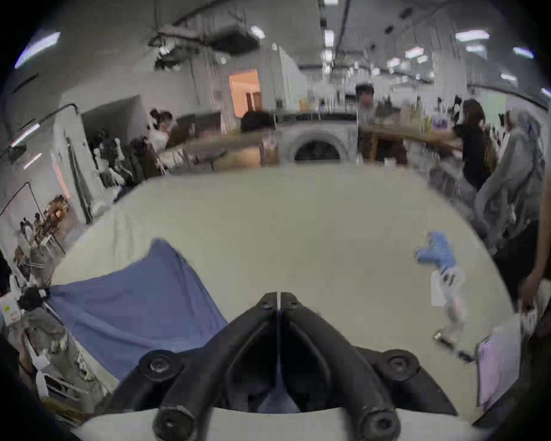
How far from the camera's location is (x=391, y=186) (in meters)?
0.623

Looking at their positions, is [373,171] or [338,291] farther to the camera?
[373,171]

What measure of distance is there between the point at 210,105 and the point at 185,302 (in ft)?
20.943

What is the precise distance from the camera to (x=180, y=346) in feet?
0.778

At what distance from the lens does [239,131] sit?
1190 millimetres

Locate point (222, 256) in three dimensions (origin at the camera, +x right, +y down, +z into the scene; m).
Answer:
(-0.139, 0.095, 0.431)

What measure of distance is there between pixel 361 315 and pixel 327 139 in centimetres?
113.1

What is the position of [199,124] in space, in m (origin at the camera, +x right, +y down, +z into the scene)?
(-0.680, -0.854, 1.285)

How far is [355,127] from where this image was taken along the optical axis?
97.5 centimetres

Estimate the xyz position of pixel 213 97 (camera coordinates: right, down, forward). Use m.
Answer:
(-2.156, -4.249, 4.667)

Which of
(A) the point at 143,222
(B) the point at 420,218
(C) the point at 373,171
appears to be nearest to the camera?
(B) the point at 420,218

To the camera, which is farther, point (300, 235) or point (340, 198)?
point (340, 198)

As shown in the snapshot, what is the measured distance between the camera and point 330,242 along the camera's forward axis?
16.70 inches

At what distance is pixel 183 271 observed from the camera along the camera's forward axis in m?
0.389

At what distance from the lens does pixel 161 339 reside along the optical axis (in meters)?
0.243

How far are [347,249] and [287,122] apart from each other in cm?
102.8

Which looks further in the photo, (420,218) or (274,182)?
(274,182)

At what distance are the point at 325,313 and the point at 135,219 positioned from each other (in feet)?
2.944

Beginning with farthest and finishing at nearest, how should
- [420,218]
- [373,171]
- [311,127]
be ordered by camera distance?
1. [311,127]
2. [373,171]
3. [420,218]

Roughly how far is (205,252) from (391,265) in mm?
483

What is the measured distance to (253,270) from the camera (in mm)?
386

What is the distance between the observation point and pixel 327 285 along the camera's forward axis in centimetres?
32.7

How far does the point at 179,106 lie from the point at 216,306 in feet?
20.445
